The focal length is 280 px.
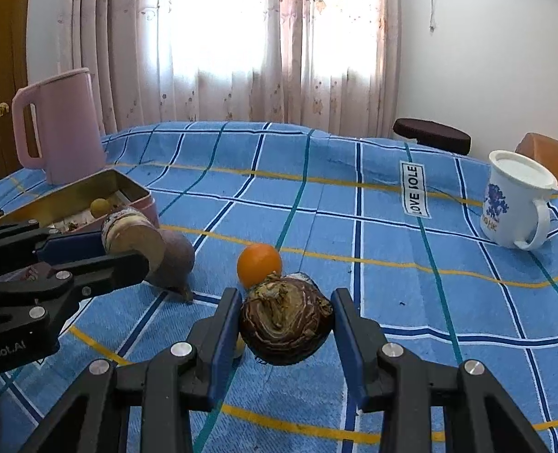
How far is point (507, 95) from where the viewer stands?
1475 millimetres

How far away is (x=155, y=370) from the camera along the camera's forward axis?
0.07 meters

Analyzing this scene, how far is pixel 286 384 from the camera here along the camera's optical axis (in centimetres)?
15.1

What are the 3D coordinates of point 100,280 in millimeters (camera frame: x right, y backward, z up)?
(-82, -109, -25)

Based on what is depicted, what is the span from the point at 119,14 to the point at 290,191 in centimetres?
107.9

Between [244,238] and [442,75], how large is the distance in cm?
244.0

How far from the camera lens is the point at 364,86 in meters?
1.86

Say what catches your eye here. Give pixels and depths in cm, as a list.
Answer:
- brown bulb [286, 325]: 10.2 cm

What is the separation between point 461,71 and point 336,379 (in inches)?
98.64

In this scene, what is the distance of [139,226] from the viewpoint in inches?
5.29

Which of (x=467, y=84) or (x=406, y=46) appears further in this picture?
(x=406, y=46)

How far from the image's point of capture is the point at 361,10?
155.1cm

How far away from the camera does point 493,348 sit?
0.15m

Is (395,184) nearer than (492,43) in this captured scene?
Yes

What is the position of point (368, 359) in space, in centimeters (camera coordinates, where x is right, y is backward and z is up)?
(2.6, -7.3, -3.9)

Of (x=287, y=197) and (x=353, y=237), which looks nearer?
(x=353, y=237)

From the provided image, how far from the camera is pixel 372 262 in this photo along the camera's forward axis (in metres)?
0.24

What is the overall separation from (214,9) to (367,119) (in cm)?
141.5
